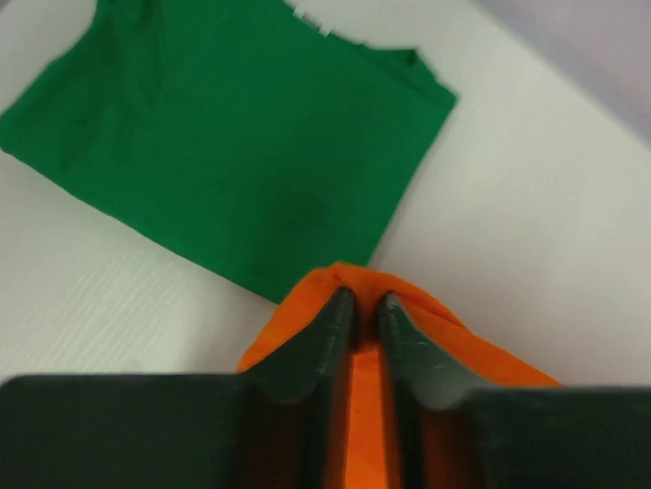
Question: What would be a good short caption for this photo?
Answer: A dark gripper pinches a bright orange cloth beside a green one on a pale surface.

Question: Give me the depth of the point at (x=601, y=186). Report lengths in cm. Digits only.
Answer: 38.2

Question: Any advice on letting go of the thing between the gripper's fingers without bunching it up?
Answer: Lower it slowly, then open the fingers.

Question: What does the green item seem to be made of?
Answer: It seems to be made of soft fabric.

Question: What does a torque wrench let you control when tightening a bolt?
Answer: How much torque is applied

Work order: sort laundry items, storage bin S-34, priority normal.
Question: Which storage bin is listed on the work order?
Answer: The work order lists storage bin S-34.

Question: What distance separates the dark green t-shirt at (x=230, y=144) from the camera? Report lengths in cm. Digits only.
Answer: 31.2

